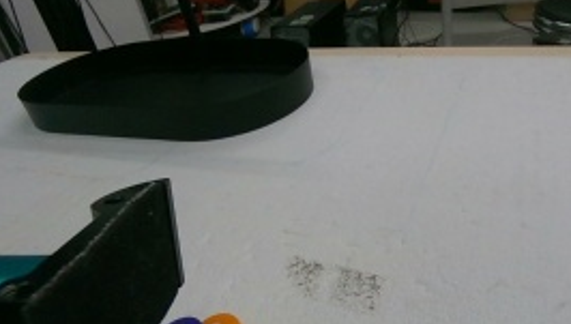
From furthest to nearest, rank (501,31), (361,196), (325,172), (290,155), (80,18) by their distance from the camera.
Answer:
(501,31) > (80,18) > (290,155) > (325,172) > (361,196)

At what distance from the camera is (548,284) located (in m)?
0.187

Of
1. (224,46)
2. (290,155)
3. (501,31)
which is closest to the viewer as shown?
(290,155)

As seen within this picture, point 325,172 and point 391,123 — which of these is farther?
point 391,123

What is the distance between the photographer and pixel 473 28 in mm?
2374

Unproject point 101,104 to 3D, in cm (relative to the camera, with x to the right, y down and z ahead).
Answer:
(-18.0, -5.7, 49.5)

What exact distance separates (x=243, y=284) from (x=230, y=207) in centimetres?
6.7

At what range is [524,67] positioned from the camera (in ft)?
1.210

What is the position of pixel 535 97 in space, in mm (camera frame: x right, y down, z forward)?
(184, -48, 323)

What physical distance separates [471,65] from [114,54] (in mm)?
389

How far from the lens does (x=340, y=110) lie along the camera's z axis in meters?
0.372

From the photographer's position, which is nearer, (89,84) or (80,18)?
(89,84)

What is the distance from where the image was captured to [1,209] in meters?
0.349

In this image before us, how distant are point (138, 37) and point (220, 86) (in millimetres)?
2436

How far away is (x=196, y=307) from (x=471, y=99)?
0.245m

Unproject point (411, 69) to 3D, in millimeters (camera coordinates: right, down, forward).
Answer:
(115, -85, 419)

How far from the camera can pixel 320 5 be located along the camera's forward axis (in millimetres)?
1963

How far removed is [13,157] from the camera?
42.3 cm

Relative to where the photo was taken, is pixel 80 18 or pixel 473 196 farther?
pixel 80 18

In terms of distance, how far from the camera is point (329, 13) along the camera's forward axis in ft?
6.083

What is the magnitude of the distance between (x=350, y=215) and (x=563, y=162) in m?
0.128

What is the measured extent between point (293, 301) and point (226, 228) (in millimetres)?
72

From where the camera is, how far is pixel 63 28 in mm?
1475
